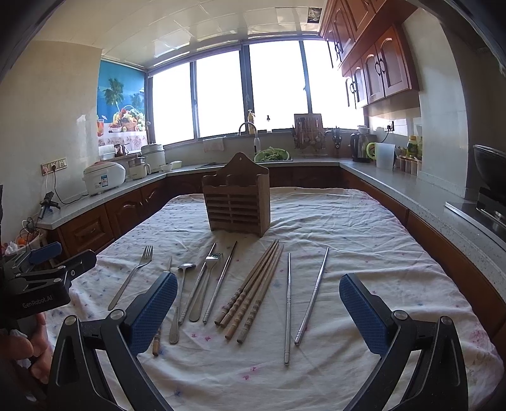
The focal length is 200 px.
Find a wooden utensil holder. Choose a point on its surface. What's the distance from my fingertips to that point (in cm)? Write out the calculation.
Where the fingertips would meet: pixel (258, 270), depth ≈ 12.9 cm
Wooden utensil holder: pixel (237, 193), depth ≈ 42.3 cm
Forward = object depth − fingertip depth = 42.3 − 12.9 = 29.4 cm
Right of the fingertips ≈ -4.3 cm
Down from the fingertips ≈ -8.8 cm
Distance = √(forward² + right² + down²) = √(29.4² + (-4.3)² + (-8.8)²) = 31.0 cm
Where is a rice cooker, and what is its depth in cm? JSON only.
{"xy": [104, 176], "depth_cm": 106.0}
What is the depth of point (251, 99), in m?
1.883
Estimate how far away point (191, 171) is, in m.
1.513
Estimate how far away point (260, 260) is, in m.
0.349
